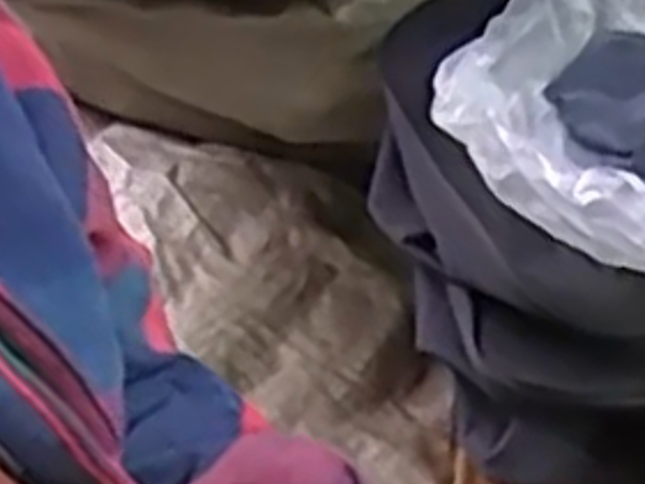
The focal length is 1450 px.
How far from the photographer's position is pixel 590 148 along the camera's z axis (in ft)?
3.34

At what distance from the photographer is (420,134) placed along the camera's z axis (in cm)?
104.0

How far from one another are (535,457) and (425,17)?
1.238 feet

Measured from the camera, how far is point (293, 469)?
0.34 meters

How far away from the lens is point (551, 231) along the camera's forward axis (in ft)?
3.12

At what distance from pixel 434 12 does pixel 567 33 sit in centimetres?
12.1

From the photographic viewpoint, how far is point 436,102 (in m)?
1.03

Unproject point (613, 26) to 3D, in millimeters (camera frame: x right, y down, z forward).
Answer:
(224, -166, 1099)

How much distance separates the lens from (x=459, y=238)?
97.9 centimetres

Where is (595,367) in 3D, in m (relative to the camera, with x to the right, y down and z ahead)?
(0.177, 0.082, 0.931)

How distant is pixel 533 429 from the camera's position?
0.95 m

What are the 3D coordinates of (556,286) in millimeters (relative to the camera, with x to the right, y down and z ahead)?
(151, 29, 927)

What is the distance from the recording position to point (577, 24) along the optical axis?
1.08 m

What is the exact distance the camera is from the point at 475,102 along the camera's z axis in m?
1.03
